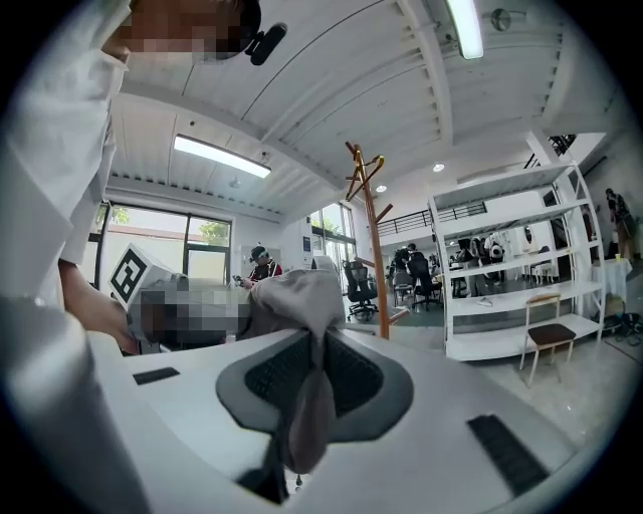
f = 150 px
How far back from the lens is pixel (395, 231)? The camera is 7.4 m from pixel (395, 231).
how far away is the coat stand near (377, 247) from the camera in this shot I'd estimate 0.6 m.
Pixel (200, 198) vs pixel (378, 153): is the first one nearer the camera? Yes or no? no
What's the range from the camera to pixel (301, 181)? Pixel (301, 181) sits about 2.6 m away.
